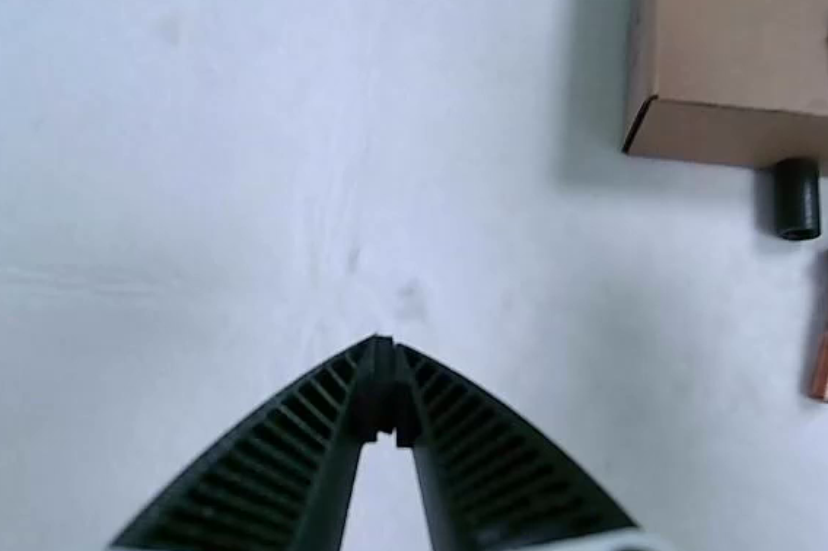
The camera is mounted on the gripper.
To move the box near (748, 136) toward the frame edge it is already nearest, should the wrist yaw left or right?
left
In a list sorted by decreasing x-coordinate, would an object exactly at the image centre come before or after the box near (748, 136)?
after
